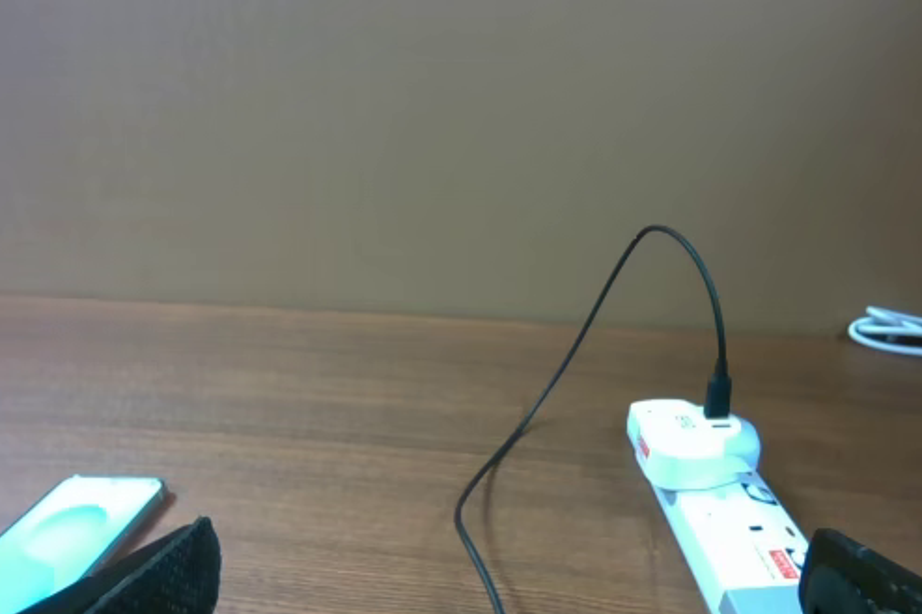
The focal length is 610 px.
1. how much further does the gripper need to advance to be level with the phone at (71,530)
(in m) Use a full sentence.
Along where the gripper points, the separation between its tips and the phone at (71,530) is 0.193 m.
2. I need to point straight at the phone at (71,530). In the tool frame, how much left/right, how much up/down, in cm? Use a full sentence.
The sideways and vertical offset from the gripper's axis to the phone at (71,530) is 25.4 cm to the left and 17.5 cm down.
